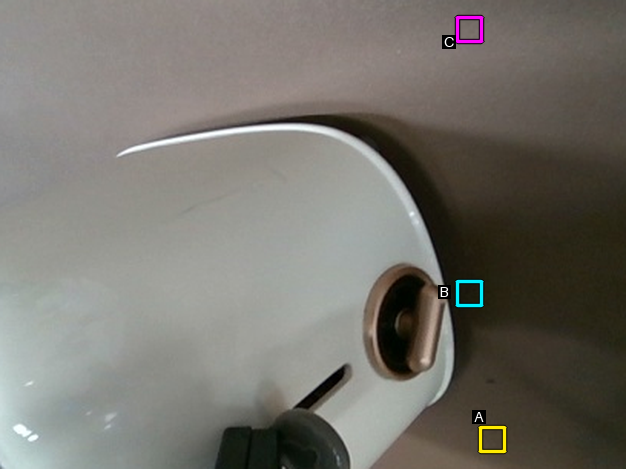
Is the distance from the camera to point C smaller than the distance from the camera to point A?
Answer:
Yes.
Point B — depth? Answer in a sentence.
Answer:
It's about 235 millimetres away.
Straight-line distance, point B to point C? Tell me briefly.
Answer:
Best guess: 100 millimetres.
